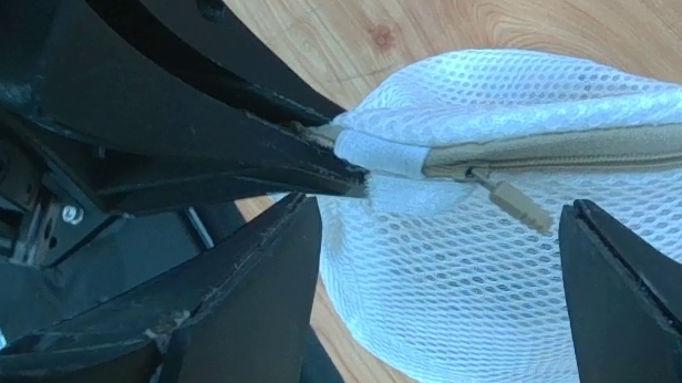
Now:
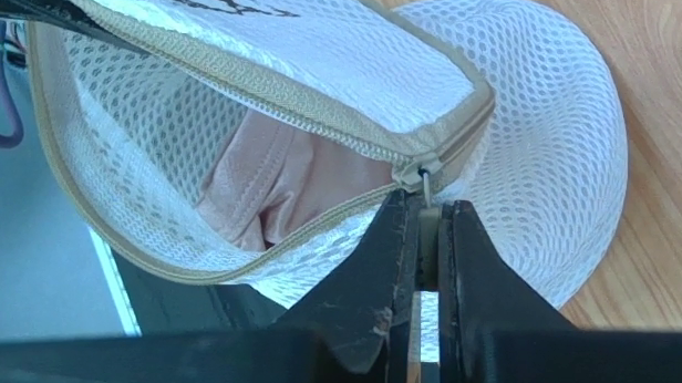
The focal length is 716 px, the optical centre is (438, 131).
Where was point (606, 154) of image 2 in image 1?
hidden
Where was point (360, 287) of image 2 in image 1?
on the gripper
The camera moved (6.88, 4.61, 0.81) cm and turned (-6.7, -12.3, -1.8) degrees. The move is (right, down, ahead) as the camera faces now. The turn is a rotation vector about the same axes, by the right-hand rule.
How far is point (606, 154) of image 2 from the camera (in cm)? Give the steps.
In image 1: hidden, so can't triangulate
Depth ≈ 26.4 cm
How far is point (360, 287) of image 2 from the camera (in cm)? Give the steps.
In image 1: it moves with the camera, so can't triangulate
Depth ≈ 9.4 cm
